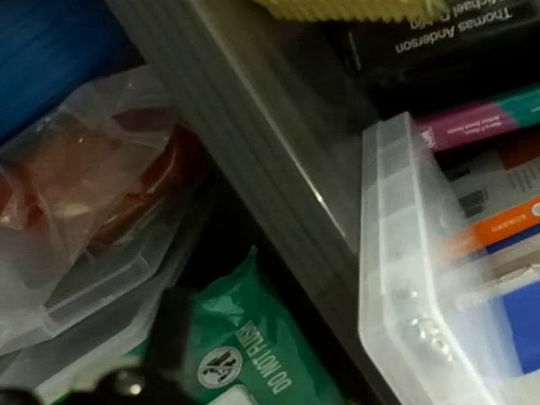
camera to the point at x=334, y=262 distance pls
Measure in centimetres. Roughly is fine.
25 centimetres
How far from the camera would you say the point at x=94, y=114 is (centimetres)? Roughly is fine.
37 centimetres
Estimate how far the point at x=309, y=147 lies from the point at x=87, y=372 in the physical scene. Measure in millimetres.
187 millimetres
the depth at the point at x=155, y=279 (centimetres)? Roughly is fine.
41 centimetres
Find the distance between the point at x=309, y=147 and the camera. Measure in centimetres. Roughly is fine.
26 centimetres
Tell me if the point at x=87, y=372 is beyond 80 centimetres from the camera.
no
